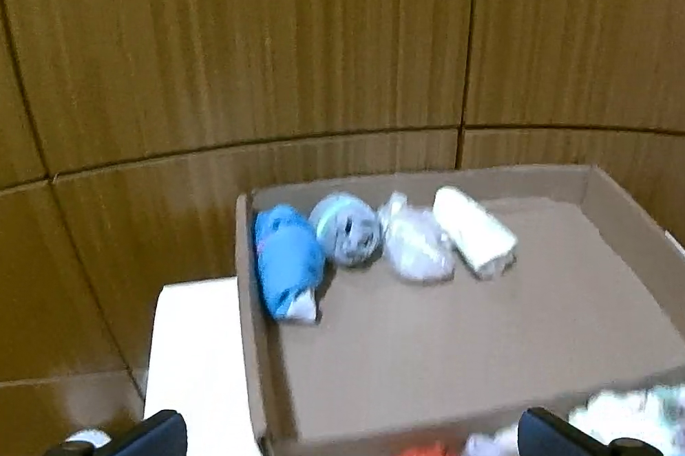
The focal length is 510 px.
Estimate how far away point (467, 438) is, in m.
0.246
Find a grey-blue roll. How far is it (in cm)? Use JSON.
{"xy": [349, 230], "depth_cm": 36.0}
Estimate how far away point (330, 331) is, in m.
0.315
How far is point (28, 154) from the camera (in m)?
0.344
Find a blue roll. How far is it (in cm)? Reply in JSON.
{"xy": [287, 259], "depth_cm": 33.4}
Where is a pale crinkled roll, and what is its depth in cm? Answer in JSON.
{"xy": [475, 232], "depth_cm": 35.8}
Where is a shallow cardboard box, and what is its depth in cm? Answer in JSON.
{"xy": [494, 349], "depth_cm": 30.1}
